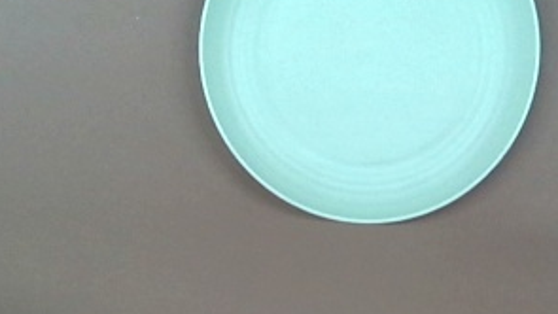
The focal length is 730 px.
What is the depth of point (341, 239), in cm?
53.8
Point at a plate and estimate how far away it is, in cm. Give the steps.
Pixel: (371, 34)
Edge pixels: (199, 48), (538, 48)
Size in the image = 538 - 199 = 339 px
Real size ≈ 22.6 cm
Distance = focal length * real size / size in the image = 730 * 22.6 / 339 = 48.7 cm
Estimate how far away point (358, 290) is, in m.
0.55
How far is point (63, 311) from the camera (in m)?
0.55
